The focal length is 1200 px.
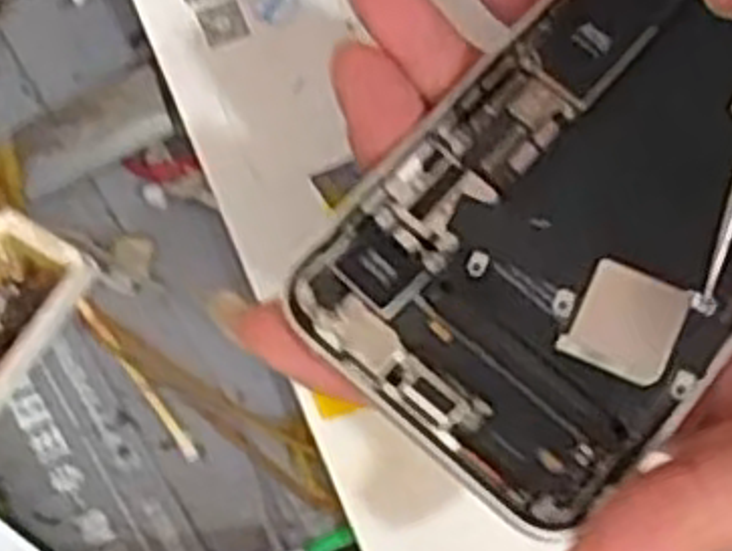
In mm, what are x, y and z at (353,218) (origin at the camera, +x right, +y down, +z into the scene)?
(-2, -11, 226)

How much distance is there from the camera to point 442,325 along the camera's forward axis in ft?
0.735

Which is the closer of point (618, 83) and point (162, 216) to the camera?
point (618, 83)

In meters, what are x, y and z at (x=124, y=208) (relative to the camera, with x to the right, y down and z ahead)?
(-0.056, -0.016, 0.288)

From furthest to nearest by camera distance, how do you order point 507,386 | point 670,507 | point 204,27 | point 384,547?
point 204,27
point 384,547
point 507,386
point 670,507

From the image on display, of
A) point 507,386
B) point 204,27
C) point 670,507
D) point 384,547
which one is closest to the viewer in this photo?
point 670,507

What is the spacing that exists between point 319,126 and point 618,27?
7.6 centimetres

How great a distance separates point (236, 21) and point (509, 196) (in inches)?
3.63

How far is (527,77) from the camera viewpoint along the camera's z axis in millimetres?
235

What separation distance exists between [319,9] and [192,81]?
0.034m

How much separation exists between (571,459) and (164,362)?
0.340 ft

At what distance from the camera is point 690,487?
20.0 centimetres

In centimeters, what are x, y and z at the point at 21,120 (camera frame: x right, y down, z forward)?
(-8.3, -3.8, 29.7)

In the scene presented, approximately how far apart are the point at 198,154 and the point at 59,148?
37mm

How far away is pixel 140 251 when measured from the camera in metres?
0.283

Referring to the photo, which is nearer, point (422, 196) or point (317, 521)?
point (422, 196)

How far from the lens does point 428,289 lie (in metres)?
0.223

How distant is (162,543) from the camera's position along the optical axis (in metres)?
0.269

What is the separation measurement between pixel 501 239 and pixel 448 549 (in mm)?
68

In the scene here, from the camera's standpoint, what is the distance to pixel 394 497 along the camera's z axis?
0.254 meters

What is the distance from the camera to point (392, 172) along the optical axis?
22.9 centimetres

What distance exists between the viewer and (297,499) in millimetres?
267

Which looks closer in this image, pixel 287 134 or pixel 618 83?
pixel 618 83
